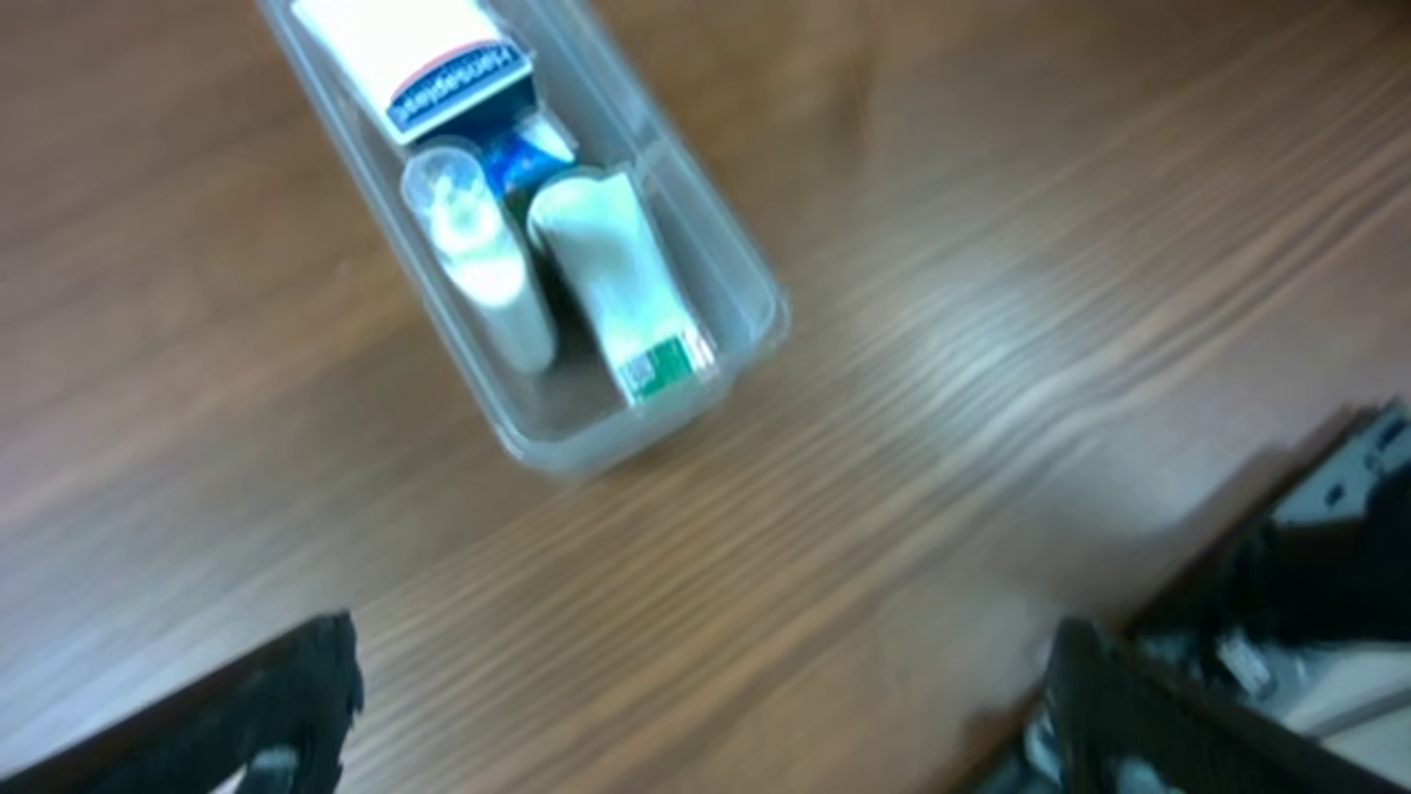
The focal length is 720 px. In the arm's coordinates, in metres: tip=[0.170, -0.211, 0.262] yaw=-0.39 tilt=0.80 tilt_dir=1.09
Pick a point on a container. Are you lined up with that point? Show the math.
Container: pixel (545, 400)
Going straight down, the gripper lands at: (650, 654)
Offset right in the image ≈ -0.060 m
Offset up in the image ≈ 0.127 m
Image right, in the arm's axes = (cos(yaw), sin(yaw)) = (cos(-0.39), sin(-0.39)) = (0.925, -0.380)
Image up, in the arm's axes = (-sin(yaw), cos(yaw)) = (0.380, 0.925)
Move = offset right × image right + offset up × image up = -0.060 × (0.925, -0.380) + 0.127 × (0.380, 0.925) = (-0.007, 0.140) m
Goal = tip + move = (0.170, -0.211) + (-0.007, 0.140) = (0.163, -0.071) m
Length of the move = √((-0.007)² + 0.140²) = 0.140 m
Lined up (within 0.02 m)? 0.140 ≥ 0.02, so no
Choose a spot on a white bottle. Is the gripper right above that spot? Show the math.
White bottle: pixel (481, 254)
Going straight down, the gripper lands at: (650, 654)
Offset right in the image ≈ -0.075 m
Offset up in the image ≈ 0.150 m
Image right, in the arm's axes = (cos(yaw), sin(yaw)) = (cos(-0.39), sin(-0.39)) = (0.925, -0.380)
Image up, in the arm's axes = (-sin(yaw), cos(yaw)) = (0.380, 0.925)
Move = offset right × image right + offset up × image up = -0.075 × (0.925, -0.380) + 0.150 × (0.380, 0.925) = (-0.012, 0.167) m
Goal = tip + move = (0.170, -0.211) + (-0.012, 0.167) = (0.158, -0.044) m
Length of the move = √((-0.012)² + 0.167²) = 0.167 m
Lined up (within 0.02 m)? 0.167 ≥ 0.02, so no
